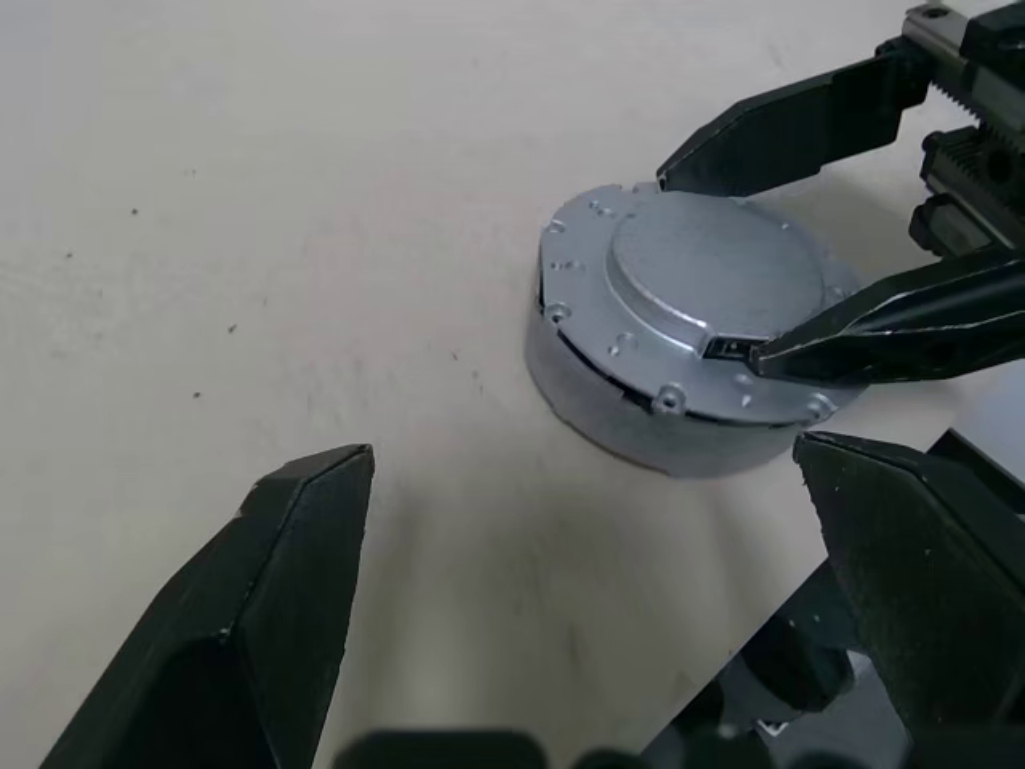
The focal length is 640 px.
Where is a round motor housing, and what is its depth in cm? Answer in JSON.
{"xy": [649, 273], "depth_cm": 14.7}
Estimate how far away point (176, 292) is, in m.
0.176
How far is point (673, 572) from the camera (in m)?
0.151
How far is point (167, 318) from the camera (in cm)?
17.1
